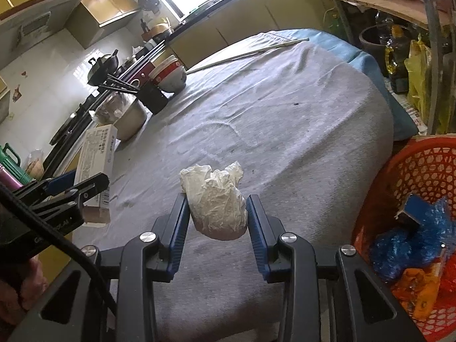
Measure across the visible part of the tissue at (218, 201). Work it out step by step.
Actual size ≈ 3.1 cm
Opposite edges: (189, 205), (244, 199)
Size in pixels = √((244 − 189)² + (205 − 199)²) = 55 px
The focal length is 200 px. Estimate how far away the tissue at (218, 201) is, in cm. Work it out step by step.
Distance = focal length × actual size / size in pixels = 200 × 3.1 / 55 = 11.3 cm
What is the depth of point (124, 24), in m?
1.80
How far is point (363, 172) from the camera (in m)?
0.15
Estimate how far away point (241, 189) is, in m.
0.23
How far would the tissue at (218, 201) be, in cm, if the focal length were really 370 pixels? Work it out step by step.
Distance = focal length × actual size / size in pixels = 370 × 3.1 / 55 = 20.9 cm
